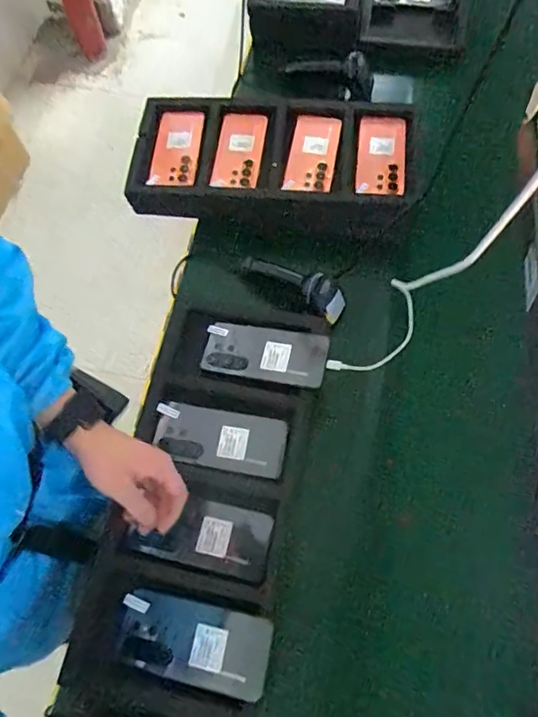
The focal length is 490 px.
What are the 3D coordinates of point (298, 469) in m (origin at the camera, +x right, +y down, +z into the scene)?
(0.037, 0.139, 0.621)

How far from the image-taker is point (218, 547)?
590 mm

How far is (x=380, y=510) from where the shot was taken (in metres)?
0.58

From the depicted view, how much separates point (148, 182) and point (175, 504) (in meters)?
0.53

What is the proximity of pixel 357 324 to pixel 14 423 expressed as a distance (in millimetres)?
537

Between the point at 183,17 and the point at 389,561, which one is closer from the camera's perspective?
the point at 389,561

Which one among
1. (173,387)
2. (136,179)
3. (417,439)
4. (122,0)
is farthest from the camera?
(122,0)

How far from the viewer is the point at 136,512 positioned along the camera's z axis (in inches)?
19.89

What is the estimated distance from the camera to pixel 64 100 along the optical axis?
1.90 meters

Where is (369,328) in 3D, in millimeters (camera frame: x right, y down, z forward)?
(162, -49, 797)

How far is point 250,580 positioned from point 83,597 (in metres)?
0.19

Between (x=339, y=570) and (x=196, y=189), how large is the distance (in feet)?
1.97

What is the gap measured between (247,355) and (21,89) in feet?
6.06

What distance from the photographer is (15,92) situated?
188.2 cm

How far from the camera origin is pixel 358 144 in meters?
0.82

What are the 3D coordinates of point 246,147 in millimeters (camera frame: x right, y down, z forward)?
(-38, -355, 825)

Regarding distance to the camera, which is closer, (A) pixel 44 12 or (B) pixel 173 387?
(B) pixel 173 387

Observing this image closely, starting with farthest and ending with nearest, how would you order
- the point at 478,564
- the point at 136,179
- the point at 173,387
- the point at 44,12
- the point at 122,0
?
the point at 122,0
the point at 44,12
the point at 136,179
the point at 173,387
the point at 478,564

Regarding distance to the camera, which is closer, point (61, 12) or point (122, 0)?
point (61, 12)

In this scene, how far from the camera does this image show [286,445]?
24.93 inches

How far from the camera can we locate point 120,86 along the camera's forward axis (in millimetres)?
1867

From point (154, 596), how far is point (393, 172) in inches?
27.88

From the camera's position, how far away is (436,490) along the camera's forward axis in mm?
569
